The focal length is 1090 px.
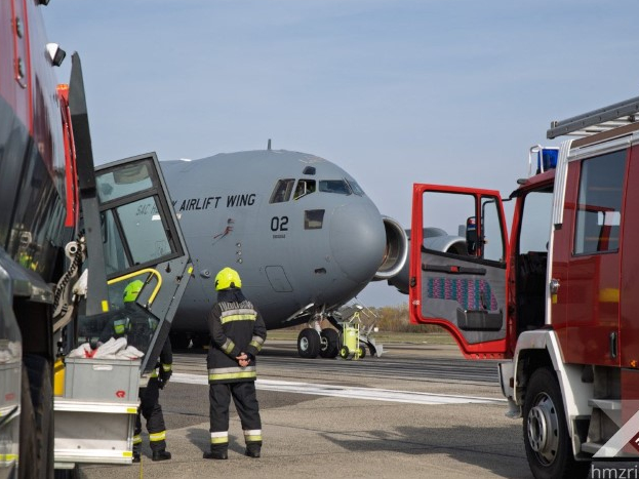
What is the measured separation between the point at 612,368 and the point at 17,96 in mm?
4721

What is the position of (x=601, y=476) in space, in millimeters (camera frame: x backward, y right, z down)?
(-8293, 2143, 1800)

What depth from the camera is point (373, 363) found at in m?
24.2

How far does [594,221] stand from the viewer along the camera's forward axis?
25.2 ft

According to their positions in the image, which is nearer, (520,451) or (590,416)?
(590,416)

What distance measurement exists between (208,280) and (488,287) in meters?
16.1

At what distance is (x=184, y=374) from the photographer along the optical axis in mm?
20065

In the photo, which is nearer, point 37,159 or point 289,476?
point 37,159

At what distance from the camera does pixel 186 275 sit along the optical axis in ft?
30.5

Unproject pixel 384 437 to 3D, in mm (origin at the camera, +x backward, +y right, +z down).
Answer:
(-11189, 664, 2034)

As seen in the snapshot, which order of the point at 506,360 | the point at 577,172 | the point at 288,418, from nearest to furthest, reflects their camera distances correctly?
the point at 577,172
the point at 506,360
the point at 288,418

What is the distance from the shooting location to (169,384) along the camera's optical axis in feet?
58.9

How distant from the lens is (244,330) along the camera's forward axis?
10172 millimetres

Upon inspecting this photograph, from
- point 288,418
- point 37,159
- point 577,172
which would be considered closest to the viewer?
point 37,159

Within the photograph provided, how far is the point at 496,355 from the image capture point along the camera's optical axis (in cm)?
925

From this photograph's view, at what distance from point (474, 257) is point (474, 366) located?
14.6m

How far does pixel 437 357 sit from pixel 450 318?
19.8 metres

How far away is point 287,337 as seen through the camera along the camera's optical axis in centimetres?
5483

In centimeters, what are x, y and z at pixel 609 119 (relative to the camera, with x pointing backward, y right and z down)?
(-796, 212, -87)

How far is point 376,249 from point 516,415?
14.1m

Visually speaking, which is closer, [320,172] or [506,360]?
[506,360]

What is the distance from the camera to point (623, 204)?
23.9 ft

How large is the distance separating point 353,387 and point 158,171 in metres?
8.83
